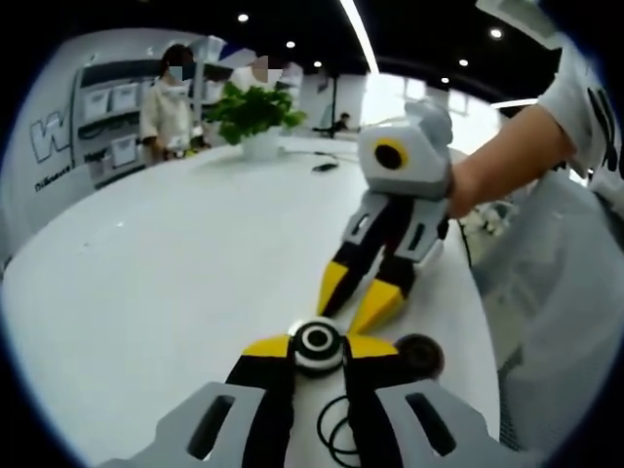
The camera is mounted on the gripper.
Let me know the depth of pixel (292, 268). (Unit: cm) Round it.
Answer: The depth is 21 cm.
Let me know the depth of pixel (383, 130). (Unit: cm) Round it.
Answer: The depth is 14 cm.
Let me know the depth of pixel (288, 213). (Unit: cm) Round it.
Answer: The depth is 33 cm.
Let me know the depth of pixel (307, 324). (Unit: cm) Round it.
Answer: The depth is 13 cm.
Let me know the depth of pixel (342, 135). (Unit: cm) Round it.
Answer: The depth is 287 cm.
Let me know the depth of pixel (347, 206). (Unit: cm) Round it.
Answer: The depth is 36 cm.
